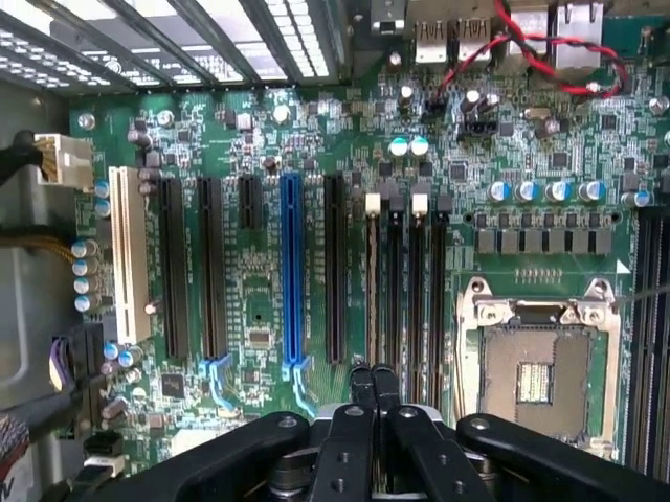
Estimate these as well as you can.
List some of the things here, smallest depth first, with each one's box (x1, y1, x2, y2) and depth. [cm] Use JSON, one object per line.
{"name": "cylindrical capacitor", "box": [621, 190, 651, 208], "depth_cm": 17.8}
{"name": "cylindrical capacitor", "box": [460, 90, 481, 114], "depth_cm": 17.8}
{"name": "cylindrical capacitor", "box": [578, 181, 606, 203], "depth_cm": 18.1}
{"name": "cylindrical capacitor", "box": [545, 181, 571, 203], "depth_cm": 18.2}
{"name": "cylindrical capacitor", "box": [514, 181, 539, 203], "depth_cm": 18.3}
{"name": "cylindrical capacitor", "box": [487, 181, 511, 203], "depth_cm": 18.4}
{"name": "cylindrical capacitor", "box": [409, 136, 429, 157], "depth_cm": 18.6}
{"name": "cylindrical capacitor", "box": [388, 138, 408, 158], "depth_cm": 18.7}
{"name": "black PCIe slot", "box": [428, 212, 447, 411], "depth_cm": 18.9}
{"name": "black PCIe slot", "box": [323, 173, 347, 364], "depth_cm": 19.0}
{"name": "black PCIe slot", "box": [198, 178, 227, 360], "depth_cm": 19.5}
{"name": "white PCI slot", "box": [109, 167, 151, 344], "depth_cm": 19.5}
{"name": "black PCIe slot", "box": [407, 219, 425, 403], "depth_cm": 19.6}
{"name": "black PCIe slot", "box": [158, 178, 189, 359], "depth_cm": 20.3}
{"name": "cylindrical capacitor", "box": [71, 238, 98, 258], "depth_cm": 20.5}
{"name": "cylindrical capacitor", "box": [72, 257, 98, 276], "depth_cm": 20.6}
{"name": "cylindrical capacitor", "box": [74, 294, 102, 313], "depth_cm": 20.7}
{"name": "cylindrical capacitor", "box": [73, 275, 102, 295], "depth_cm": 20.7}
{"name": "cylindrical capacitor", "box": [118, 346, 143, 368], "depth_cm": 21.0}
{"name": "cylindrical capacitor", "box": [100, 396, 128, 420], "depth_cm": 21.6}

